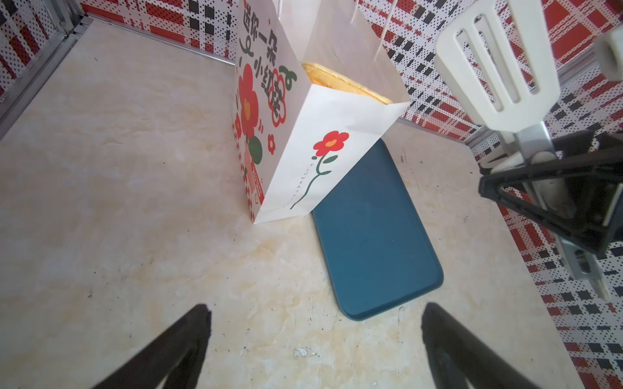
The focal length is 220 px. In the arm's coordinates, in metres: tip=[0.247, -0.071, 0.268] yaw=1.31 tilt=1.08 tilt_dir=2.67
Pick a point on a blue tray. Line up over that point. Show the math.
Blue tray: at (384, 266)
Spot straight below the gripper: (244, 337)
Offset right in the picture ≈ 0.246 m
Offset up in the picture ≈ 0.110 m
Picture right, in the arm's axes = (cos(yaw), sin(yaw)) = (cos(1.31), sin(1.31)) = (0.258, 0.966)
Picture up, in the arm's axes = (-sin(yaw), cos(yaw)) = (-0.966, 0.258)
Move = offset right × picture right + offset up × picture up = 0.246 × (0.258, 0.966) + 0.110 × (-0.966, 0.258) = (-0.043, 0.266) m
New position = tip + move = (0.247, -0.071) + (-0.043, 0.266) = (0.204, 0.195) m
Distance to move = √((-0.043)² + 0.266²) = 0.269 m
Already lined up (within 0.02 m)? 0.269 ≥ 0.02, so no
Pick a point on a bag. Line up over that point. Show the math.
Bag: at (306, 127)
Spot straight below the gripper: (244, 337)
Offset right in the picture ≈ 0.004 m
Offset up in the picture ≈ 0.146 m
Picture right, in the arm's axes = (cos(yaw), sin(yaw)) = (cos(1.31), sin(1.31)) = (0.258, 0.966)
Picture up, in the arm's axes = (-sin(yaw), cos(yaw)) = (-0.966, 0.258)
Move = offset right × picture right + offset up × picture up = 0.004 × (0.258, 0.966) + 0.146 × (-0.966, 0.258) = (-0.140, 0.042) m
New position = tip + move = (0.247, -0.071) + (-0.140, 0.042) = (0.107, -0.029) m
Distance to move = √((-0.140)² + 0.042²) = 0.146 m
Already lined up (within 0.02 m)? 0.146 ≥ 0.02, so no
